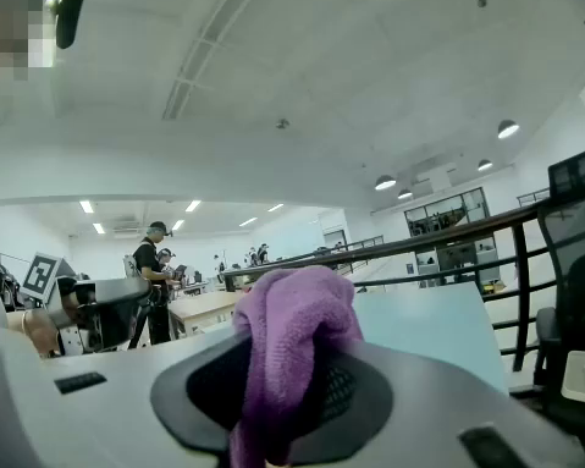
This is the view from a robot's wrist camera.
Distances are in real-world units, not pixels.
Q: What's the as-the-crow-flies distance from the point at [203, 81] to the point at [174, 122]?
A: 81 cm
Q: How much distance lies between the point at [310, 166] and the point at [232, 99], point to point?
A: 228 cm
Q: From the camera's point of view, which is nearer: the point at [381, 161] or the point at [232, 99]?
A: the point at [232, 99]
Q: Can you tell how far the point at [370, 149] is from the camera?
A: 431 cm
Q: Let me know the depth of the point at [203, 81].
A: 200 cm
Q: Compute the depth of the point at [174, 122] in camera coordinates.
A: 231 cm
